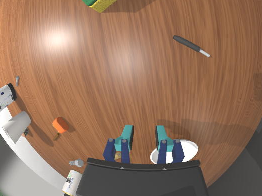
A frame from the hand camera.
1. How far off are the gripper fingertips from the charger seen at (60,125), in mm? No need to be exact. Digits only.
174
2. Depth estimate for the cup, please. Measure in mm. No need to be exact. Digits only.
181
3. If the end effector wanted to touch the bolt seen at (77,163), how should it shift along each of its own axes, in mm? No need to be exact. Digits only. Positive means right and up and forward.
(-196, -191, 22)
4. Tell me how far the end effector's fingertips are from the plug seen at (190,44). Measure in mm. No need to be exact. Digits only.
120
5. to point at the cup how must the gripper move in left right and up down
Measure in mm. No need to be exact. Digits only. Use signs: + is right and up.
(-357, -58)
